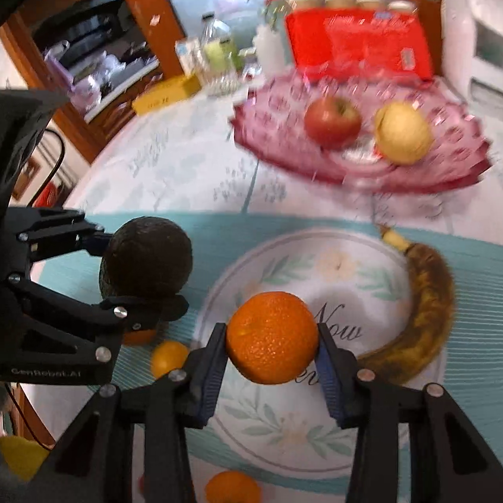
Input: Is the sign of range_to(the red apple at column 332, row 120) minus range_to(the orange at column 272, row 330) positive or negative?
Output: positive
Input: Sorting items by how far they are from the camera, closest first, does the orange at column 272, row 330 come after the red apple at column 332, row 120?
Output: no
